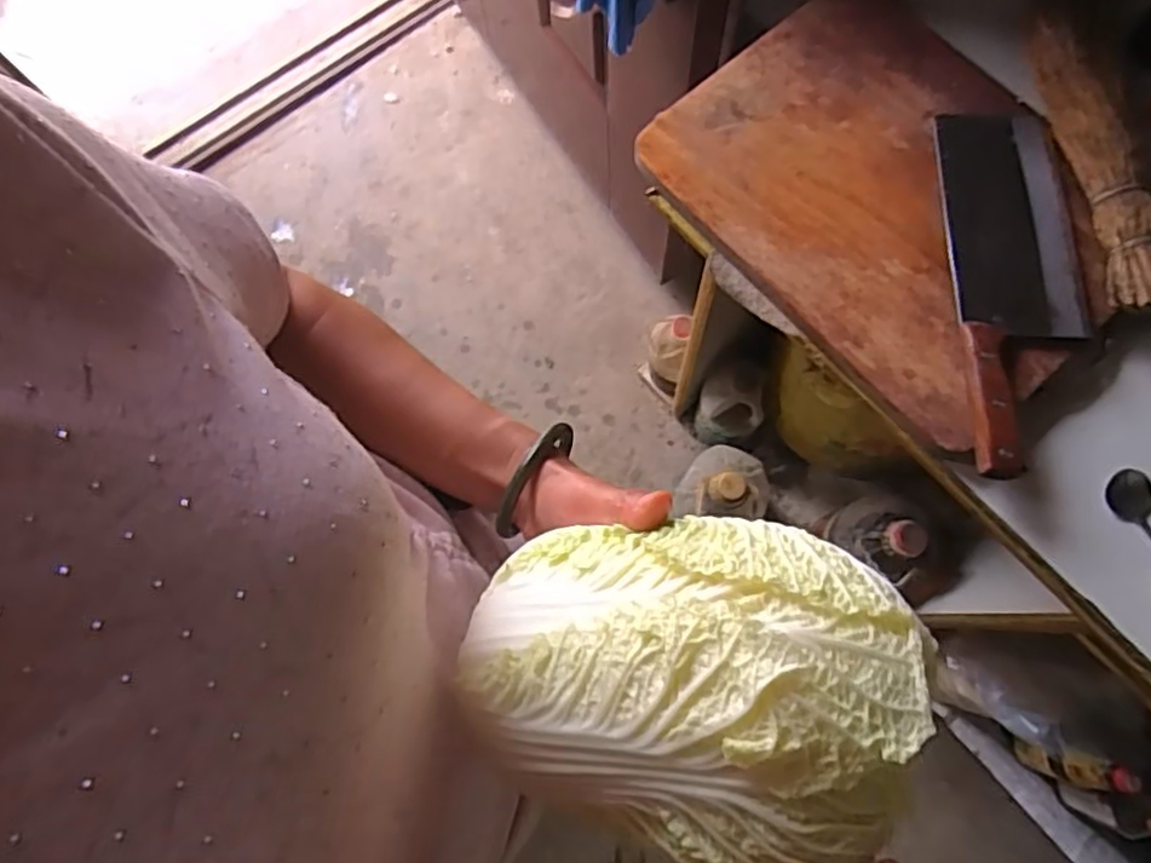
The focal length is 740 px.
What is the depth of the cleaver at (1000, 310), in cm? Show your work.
Edges: (970, 115), (1019, 475)
True span ~ 30.3 cm
Span in the image = sqrt((1019 - 970)**2 + (475 - 115)**2) = 363 px
Depth = focal length * true span / span in the image = 740 * 30.3 / 363 = 61.8 cm
